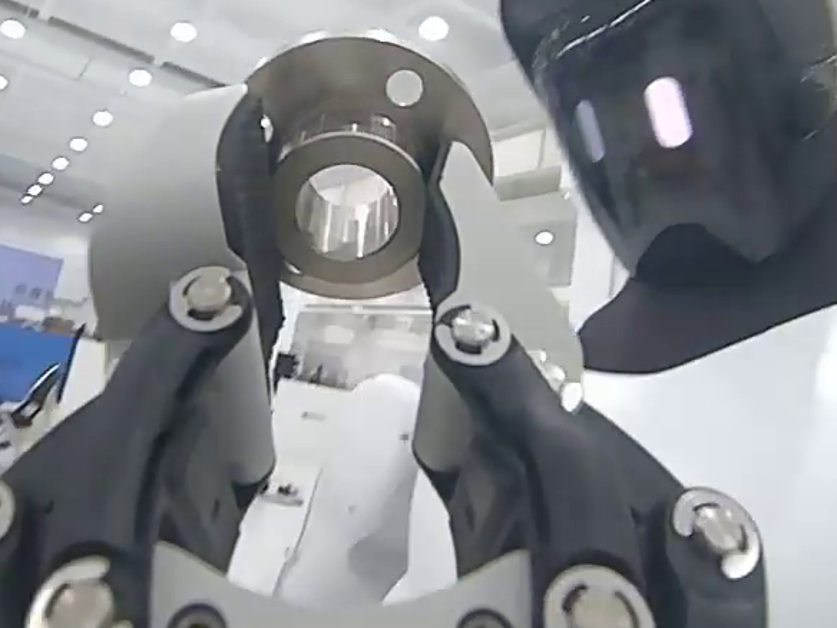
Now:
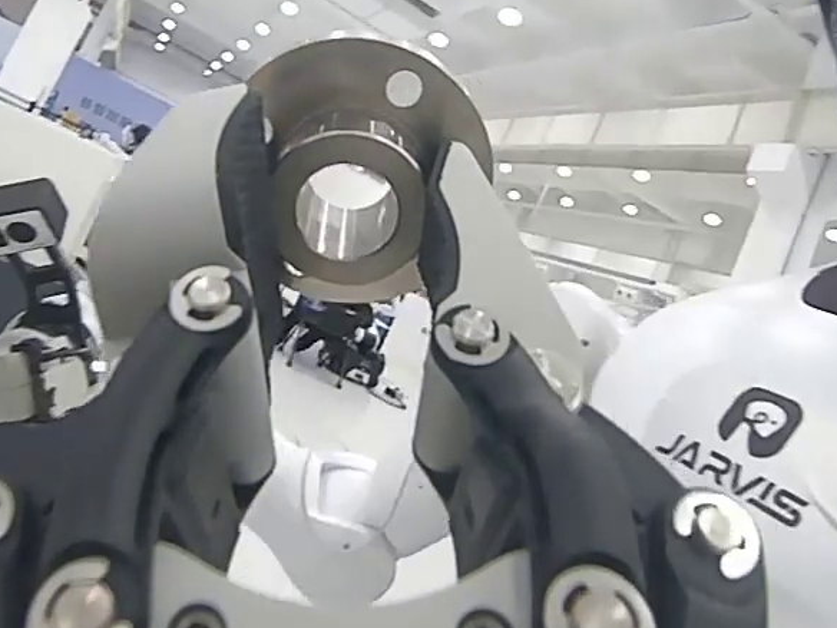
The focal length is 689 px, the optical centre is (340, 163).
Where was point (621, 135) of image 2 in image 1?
hidden
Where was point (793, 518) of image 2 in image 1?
hidden
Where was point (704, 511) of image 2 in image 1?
on the gripper
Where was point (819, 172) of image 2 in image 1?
hidden
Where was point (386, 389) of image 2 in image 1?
[280, 486]
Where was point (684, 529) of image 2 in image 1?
on the gripper
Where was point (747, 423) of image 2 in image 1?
hidden
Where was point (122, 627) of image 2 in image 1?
on the gripper
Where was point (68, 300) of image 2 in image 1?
out of view
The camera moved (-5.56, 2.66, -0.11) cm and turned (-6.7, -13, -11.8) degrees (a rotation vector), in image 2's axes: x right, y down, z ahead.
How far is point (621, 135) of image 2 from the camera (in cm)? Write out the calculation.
Match in image 1: hidden, so can't triangulate
Estimated depth ≈ 782.5 cm
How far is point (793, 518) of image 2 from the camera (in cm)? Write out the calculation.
Match in image 1: hidden, so can't triangulate
Estimated depth ≈ 25.8 cm
